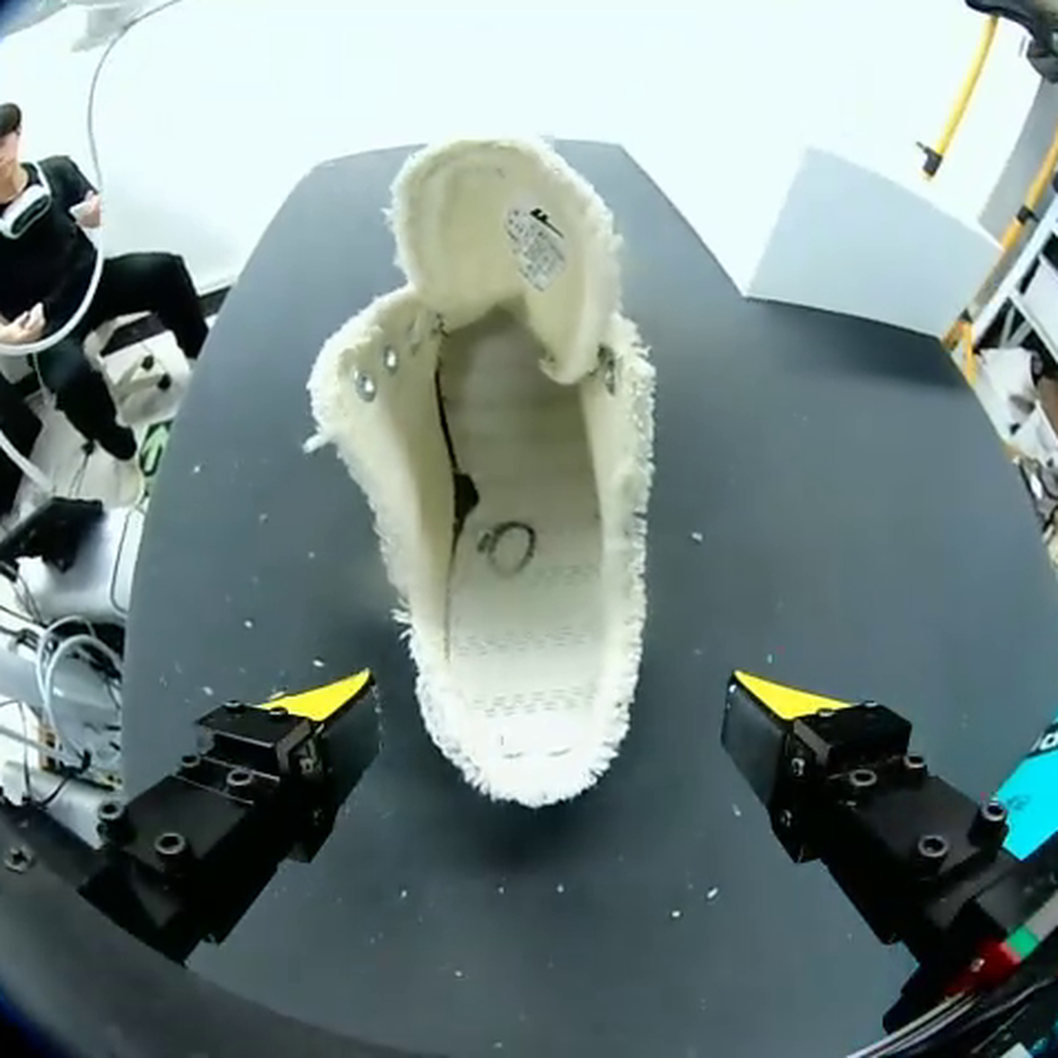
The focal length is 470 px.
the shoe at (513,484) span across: 8.4 centimetres
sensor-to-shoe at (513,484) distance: 20.5 centimetres
